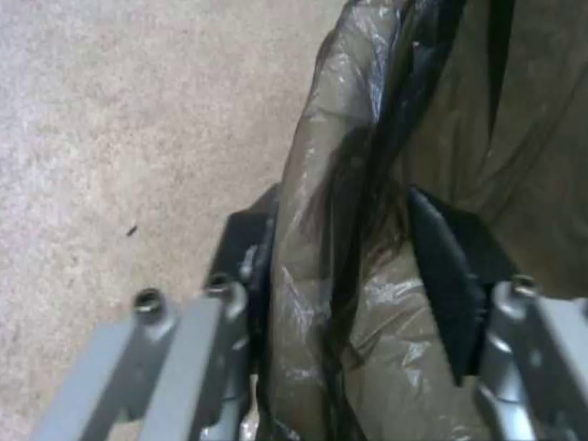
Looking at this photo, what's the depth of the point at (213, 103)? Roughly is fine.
~38 centimetres

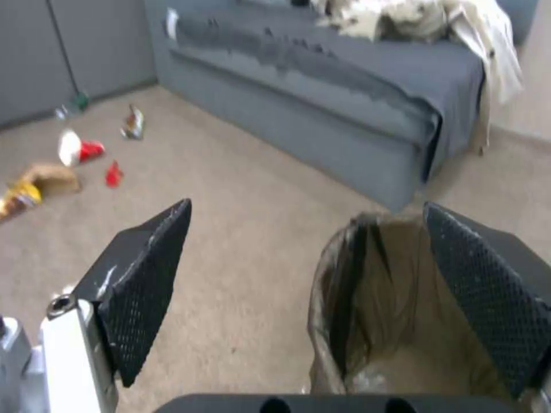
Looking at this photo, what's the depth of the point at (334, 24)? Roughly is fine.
~103 centimetres

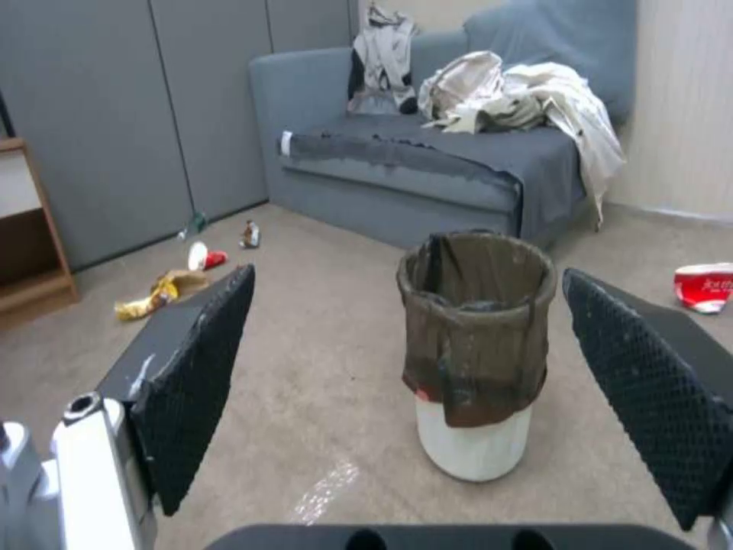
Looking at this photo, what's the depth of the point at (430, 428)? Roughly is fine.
~62 centimetres

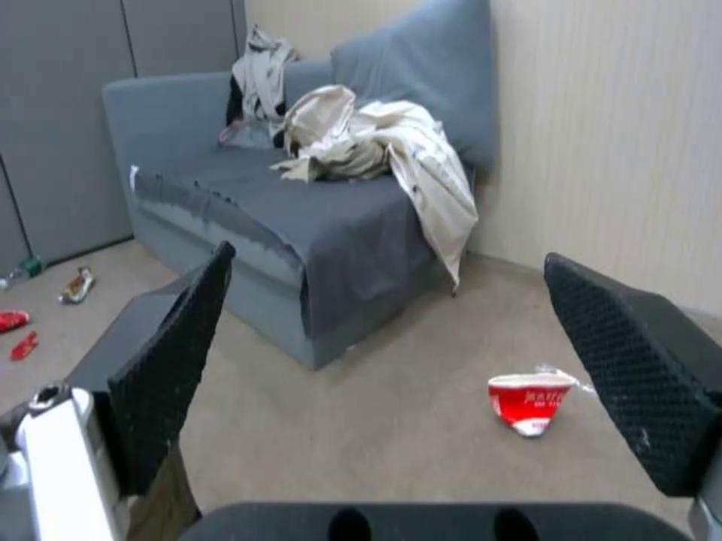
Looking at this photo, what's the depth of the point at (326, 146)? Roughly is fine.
~120 centimetres

